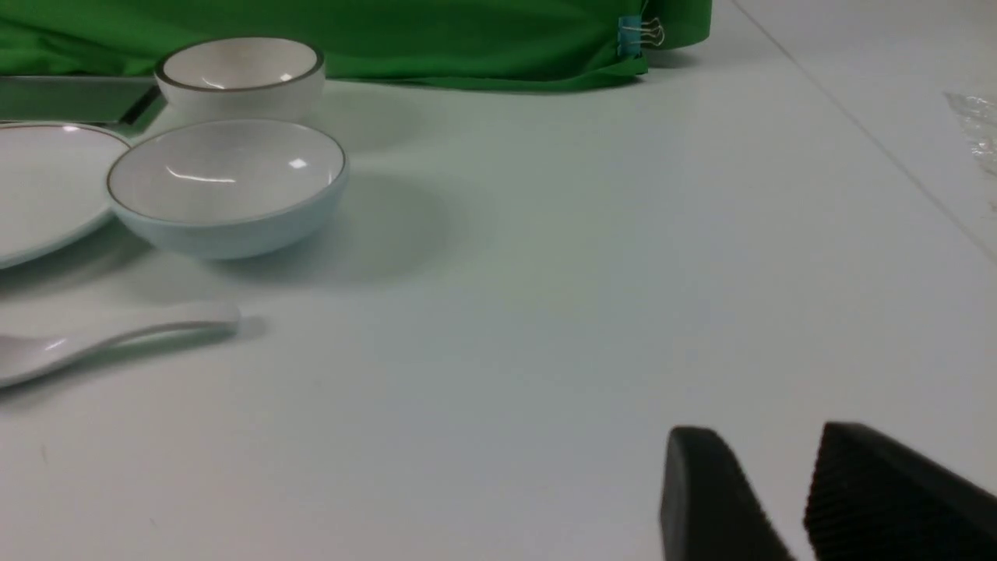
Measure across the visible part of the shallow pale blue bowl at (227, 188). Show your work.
Physical size ≈ 12.4 cm
Opposite edges: (109, 197), (346, 182)
Size in the image = sqrt((346 - 109)^2 + (197 - 182)^2) = 237 px
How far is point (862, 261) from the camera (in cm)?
42.6
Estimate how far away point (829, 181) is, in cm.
51.1
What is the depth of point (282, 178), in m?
0.48
